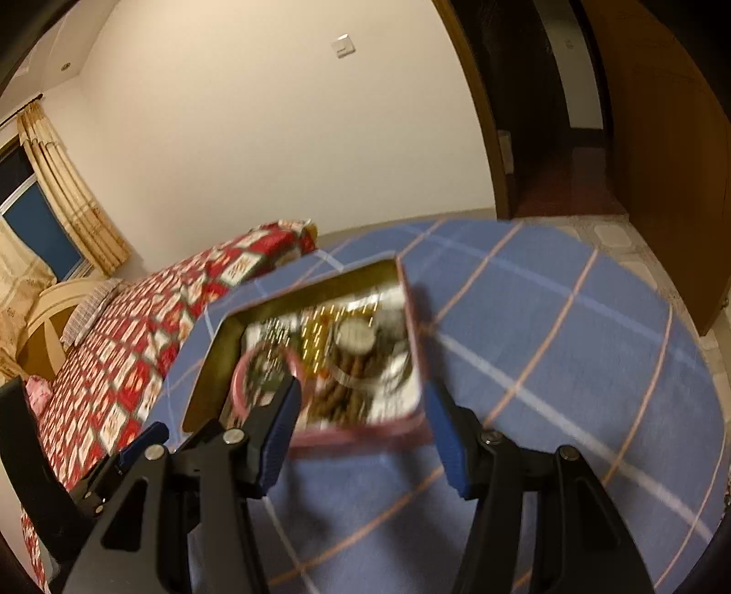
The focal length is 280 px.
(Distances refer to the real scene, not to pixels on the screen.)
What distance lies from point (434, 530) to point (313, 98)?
1433mm

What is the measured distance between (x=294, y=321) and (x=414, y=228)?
0.585 ft

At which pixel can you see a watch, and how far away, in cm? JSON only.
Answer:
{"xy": [357, 337], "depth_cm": 20.5}

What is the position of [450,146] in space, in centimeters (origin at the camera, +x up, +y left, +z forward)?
(73.3, -41.5, 103.9)

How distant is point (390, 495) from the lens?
0.143m

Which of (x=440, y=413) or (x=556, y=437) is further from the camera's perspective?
(x=556, y=437)

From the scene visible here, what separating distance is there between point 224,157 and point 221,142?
0.098m

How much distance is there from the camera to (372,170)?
1229 mm

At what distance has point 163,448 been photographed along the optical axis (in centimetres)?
6.3

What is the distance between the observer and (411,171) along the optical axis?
3.892ft

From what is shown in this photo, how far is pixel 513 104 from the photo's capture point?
1712 millimetres

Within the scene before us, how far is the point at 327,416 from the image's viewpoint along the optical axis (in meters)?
0.187

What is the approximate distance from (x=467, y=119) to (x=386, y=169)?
46.0 cm

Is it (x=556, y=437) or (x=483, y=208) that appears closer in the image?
(x=556, y=437)

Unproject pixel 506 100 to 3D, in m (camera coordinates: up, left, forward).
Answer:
(1.897, -1.339, 1.706)

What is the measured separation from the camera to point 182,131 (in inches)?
47.19

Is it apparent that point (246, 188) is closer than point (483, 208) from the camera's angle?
No

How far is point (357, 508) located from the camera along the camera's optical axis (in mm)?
144
